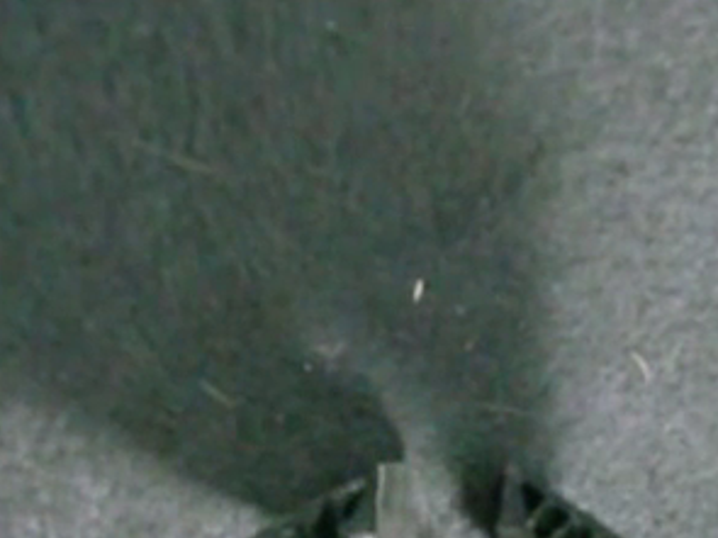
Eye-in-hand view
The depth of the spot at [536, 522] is 0.111 meters.
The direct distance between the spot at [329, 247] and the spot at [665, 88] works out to 0.037 meters.
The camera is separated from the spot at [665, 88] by 0.110 meters.
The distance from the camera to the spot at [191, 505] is 0.120 meters.
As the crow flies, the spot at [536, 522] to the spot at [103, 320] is 0.049 meters.
